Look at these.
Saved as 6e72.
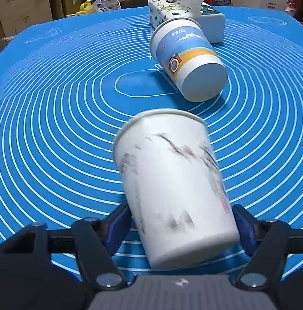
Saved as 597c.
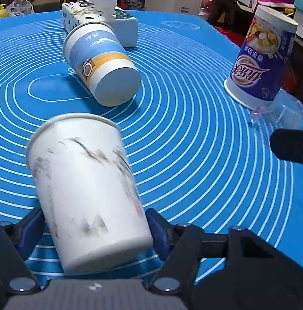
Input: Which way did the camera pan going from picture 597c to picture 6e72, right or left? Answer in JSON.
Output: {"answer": "left"}
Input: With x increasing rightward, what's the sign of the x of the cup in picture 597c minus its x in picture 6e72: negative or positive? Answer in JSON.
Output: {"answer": "negative"}
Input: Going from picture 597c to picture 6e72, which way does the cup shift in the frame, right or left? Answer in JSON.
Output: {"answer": "right"}
